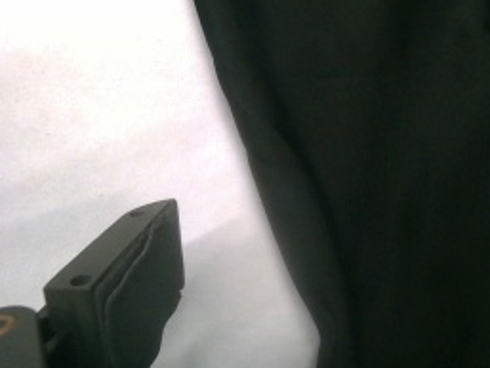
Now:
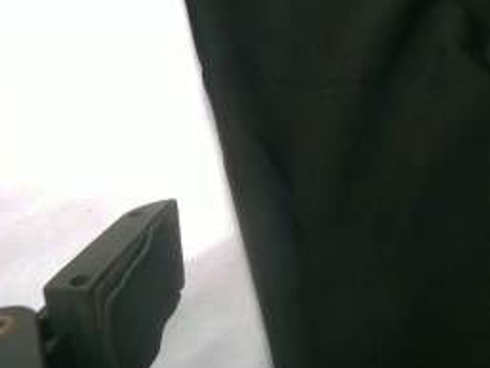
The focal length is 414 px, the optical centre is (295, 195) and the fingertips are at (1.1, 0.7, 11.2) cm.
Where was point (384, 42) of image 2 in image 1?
[401, 26]
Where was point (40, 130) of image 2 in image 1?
[48, 110]
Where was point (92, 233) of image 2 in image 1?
[101, 222]
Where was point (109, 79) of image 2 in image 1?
[117, 59]
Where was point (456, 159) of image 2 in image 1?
[483, 149]
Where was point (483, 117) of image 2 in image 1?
out of view
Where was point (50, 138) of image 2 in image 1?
[58, 118]
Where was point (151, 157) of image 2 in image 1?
[165, 141]
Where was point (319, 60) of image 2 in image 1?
[333, 46]
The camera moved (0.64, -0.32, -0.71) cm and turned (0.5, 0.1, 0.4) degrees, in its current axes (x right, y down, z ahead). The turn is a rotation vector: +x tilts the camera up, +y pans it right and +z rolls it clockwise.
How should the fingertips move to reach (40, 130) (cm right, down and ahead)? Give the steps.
Same point in image 1: (48, 110)
Lens distortion: small
With the camera's turn undone = (48, 110) rotated by (-0.5, -0.1, -0.4) degrees = (47, 115)
Shift in y = 115 - 130 = -15 px
Pixels from centre = 115 - 195 = -80 px
Depth = (focal length * move down - pixels from centre * move ahead) / shift = (414 * (-0.32) - (-80) * (-0.71)) / (-15) = (-132.48 - 56.8) / (-15) = -189.28 / (-15) = 12.6 cm
Right of the camera = (x - centre x) * depth / focal length = (40 - 295) * 12.6 / 414 = -7.8 cm
Down from the camera = (y - centre y) * depth / focal length = (130 - 195) * 12.6 / 414 = -2.0 cm
Offset = (right, down, depth) - fingertips = (-7.8, -2.0, 12.6) - (1.1, 0.7, 11.2) = (-8.9, -2.7, 1.4) cm
Would the fingertips close on that exact spot? no
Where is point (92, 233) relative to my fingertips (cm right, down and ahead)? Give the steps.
Same point in image 1: (101, 222)
Lens distortion: small
With the camera's turn undone = (101, 222) rotated by (-0.5, -0.1, -0.4) degrees = (100, 227)
Shift in x = 100 - 92 = 8 px, too small to triangulate
Depth ~ 12.1 cm
Right of the camera = (x - centre x) * depth / focal length = (92 - 295) * 12.1 / 414 = -5.9 cm
Down from the camera = (y - centre y) * depth / focal length = (233 - 195) * 12.1 / 414 = 1.1 cm
Offset = (right, down, depth) - fingertips = (-5.9, 1.1, 12.1) - (1.1, 0.7, 11.2) = (-7.0, 0.4, 0.9) cm
Would the fingertips close on that exact spot? no
